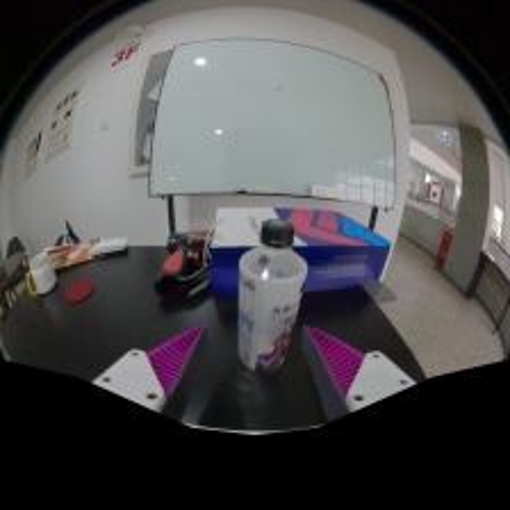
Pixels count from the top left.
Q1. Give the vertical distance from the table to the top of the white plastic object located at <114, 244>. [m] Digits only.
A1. 0.031

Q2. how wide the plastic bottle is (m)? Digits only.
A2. 0.059

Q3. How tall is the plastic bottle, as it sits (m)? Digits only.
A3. 0.187

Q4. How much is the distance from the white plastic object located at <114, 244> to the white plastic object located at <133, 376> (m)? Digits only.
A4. 0.558

